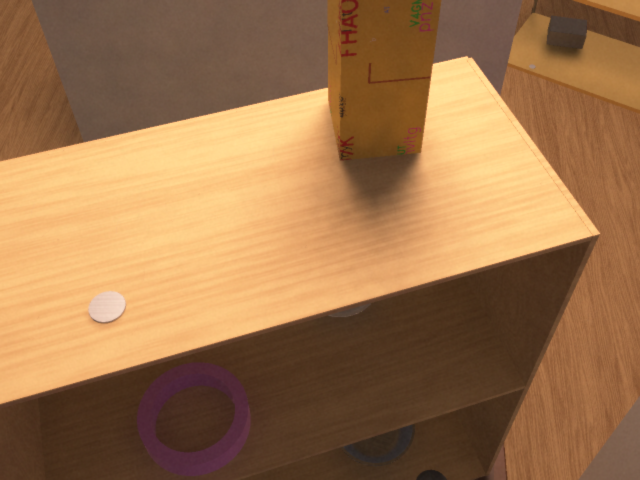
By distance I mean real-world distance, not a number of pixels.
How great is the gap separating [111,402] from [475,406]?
0.410 metres

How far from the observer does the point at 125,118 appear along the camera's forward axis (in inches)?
47.32

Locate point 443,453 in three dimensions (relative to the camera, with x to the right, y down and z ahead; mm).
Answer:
(150, 260, 887)

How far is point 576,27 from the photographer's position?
2.434m

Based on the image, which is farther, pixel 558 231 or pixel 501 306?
pixel 501 306

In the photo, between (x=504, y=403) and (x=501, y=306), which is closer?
(x=501, y=306)

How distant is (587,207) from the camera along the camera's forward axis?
6.670ft

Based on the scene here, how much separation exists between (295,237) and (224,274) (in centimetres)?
5.7

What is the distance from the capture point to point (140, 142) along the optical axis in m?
0.576

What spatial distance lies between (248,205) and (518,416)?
4.253 feet

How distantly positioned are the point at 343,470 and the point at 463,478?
0.143 m

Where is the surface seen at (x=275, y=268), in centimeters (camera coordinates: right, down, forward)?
(-3.0, 1.9, 49.8)

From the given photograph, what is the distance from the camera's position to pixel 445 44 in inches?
40.99

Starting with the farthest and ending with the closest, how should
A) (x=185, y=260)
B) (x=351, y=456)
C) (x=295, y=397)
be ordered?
(x=351, y=456)
(x=295, y=397)
(x=185, y=260)

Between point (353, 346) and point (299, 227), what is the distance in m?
0.235

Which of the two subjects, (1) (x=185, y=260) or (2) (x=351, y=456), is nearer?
(1) (x=185, y=260)

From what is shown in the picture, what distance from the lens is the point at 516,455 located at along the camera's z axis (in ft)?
5.231

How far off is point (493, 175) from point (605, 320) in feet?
4.605

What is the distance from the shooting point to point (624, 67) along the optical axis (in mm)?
2386

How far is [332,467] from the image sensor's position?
878mm

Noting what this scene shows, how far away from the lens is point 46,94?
2362 mm

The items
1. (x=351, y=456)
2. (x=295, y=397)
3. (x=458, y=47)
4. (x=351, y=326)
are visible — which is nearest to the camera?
(x=295, y=397)

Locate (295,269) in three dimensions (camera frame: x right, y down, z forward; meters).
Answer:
(-0.017, 0.020, 0.497)
